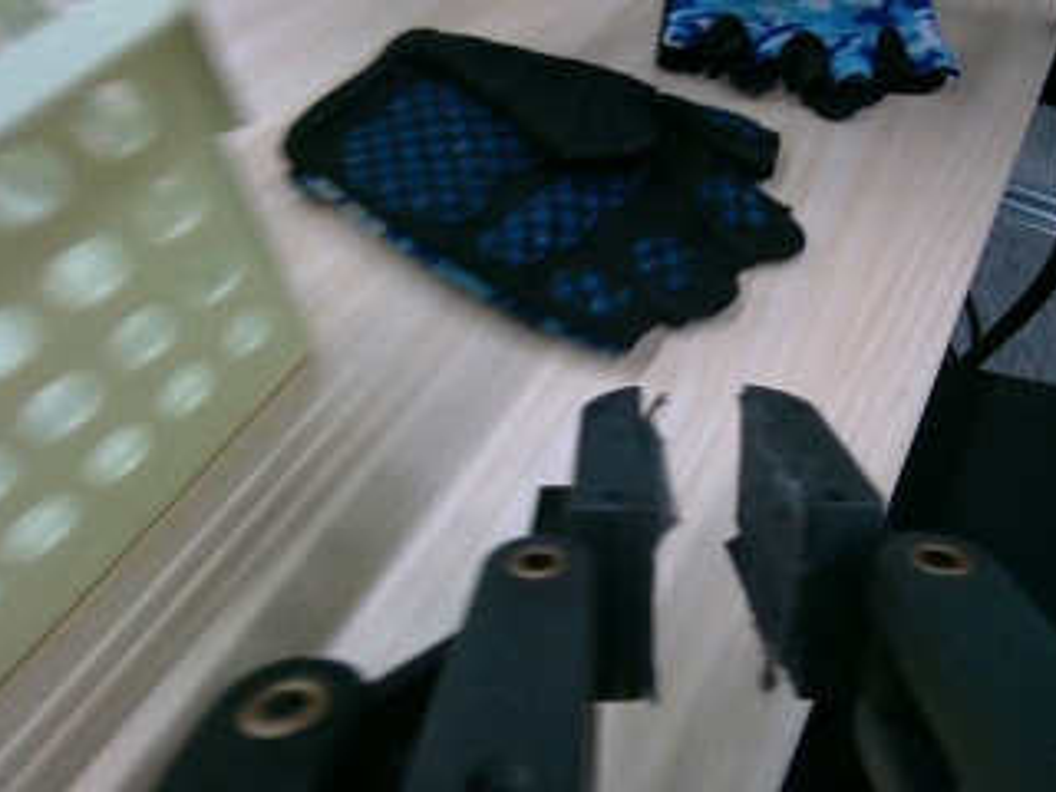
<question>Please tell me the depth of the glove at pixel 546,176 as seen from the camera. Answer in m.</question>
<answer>0.180 meters.</answer>
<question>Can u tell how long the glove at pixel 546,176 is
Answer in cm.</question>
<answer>About 12.3 centimeters.</answer>
